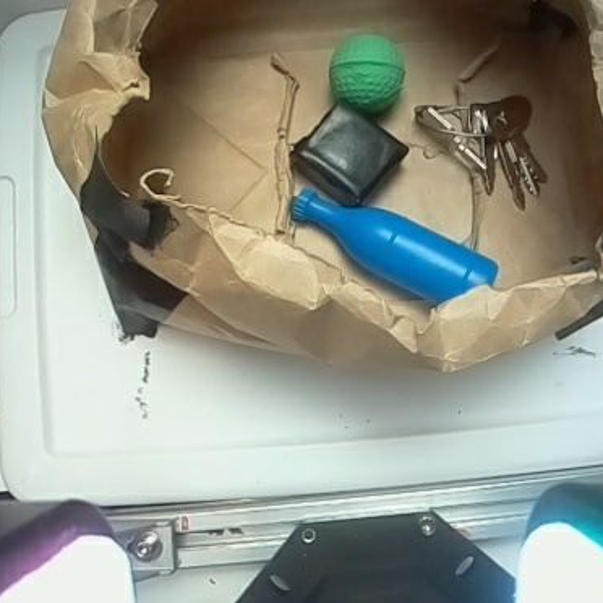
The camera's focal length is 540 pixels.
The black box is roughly 4.6 cm across.
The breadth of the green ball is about 3.9 cm.
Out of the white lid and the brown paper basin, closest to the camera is the brown paper basin.
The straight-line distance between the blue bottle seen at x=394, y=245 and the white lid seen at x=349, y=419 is 9.4 cm.
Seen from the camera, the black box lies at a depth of 27.9 cm.
